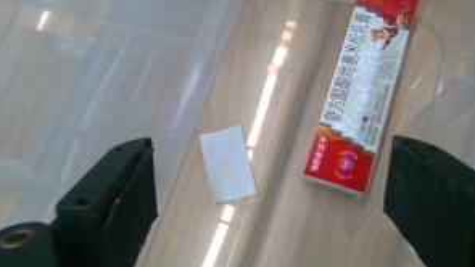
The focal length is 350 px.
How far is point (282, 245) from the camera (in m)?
0.23
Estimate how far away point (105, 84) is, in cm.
29.1
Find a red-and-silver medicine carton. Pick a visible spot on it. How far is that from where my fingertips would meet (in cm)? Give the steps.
Where the fingertips would meet: at (265, 163), depth ≈ 11.4 cm
Red-and-silver medicine carton: at (351, 124), depth ≈ 22.2 cm
Ahead = object depth - fingertip depth = 22.2 - 11.4 = 10.8 cm
Right of the fingertips ≈ 6.4 cm
Down from the fingertips ≈ -1.7 cm
Straight-line distance = √(ahead² + right² + down²) = √(10.8² + 6.4² + (-1.7)²) = 12.7 cm
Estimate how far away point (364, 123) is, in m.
0.22
